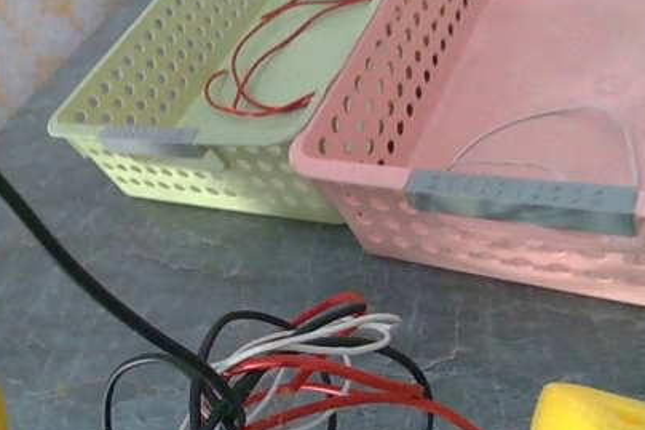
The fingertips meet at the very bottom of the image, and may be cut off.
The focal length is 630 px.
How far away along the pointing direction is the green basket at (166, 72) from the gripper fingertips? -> 40.9 cm
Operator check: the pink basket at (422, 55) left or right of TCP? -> right
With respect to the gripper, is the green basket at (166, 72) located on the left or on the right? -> left
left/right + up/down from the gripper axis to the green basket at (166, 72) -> left by 8.0 cm; down by 6.7 cm
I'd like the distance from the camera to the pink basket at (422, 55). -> 37.2 cm
